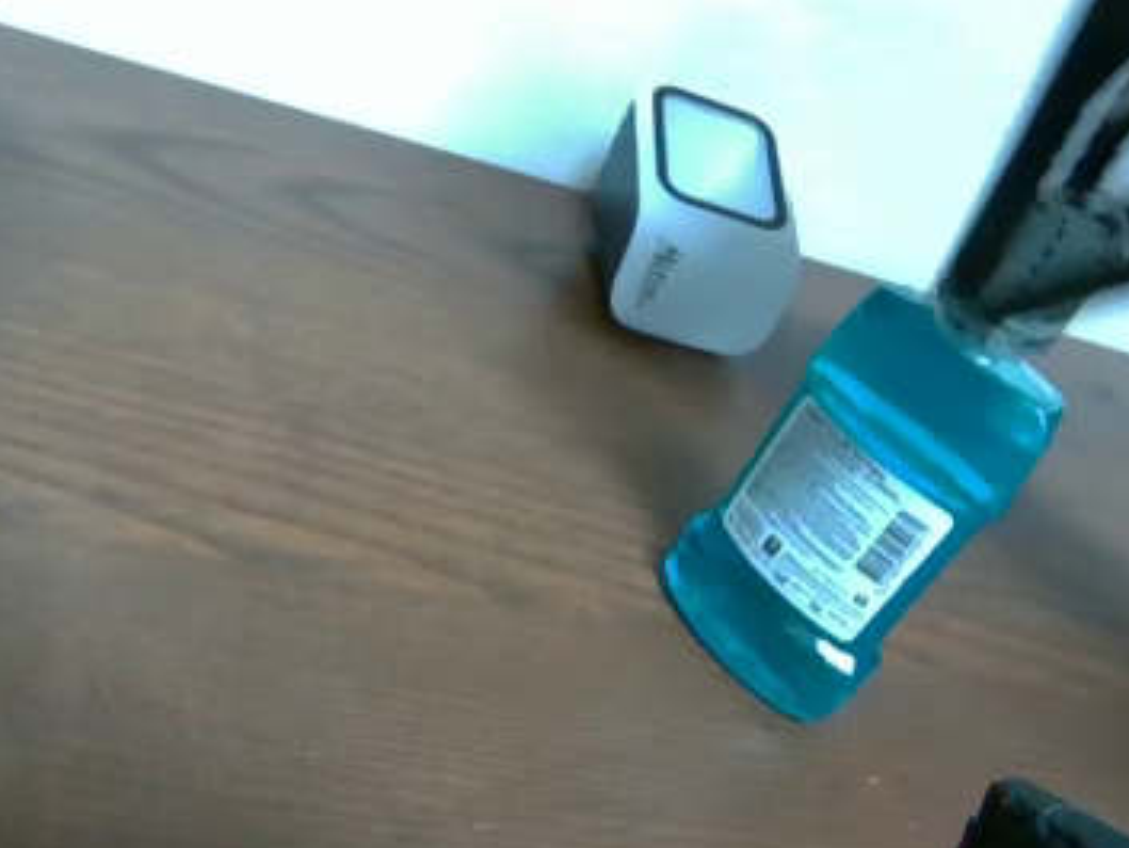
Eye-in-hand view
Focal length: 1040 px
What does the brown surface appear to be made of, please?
Wood

What's the depth of the desk near (65, 536) in this frame?
Its depth is about 30.6 cm.

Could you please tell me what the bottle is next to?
A small silver-grey device

the blue mouthwash bottle near (852, 536), width
I'd put it at 6.4 cm.

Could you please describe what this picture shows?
A dark gripper is at the neck of a bottle of blue-green liquid on a brown wood-grain surface, next to a small silver-grey device with a square window.

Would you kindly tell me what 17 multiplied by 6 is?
102

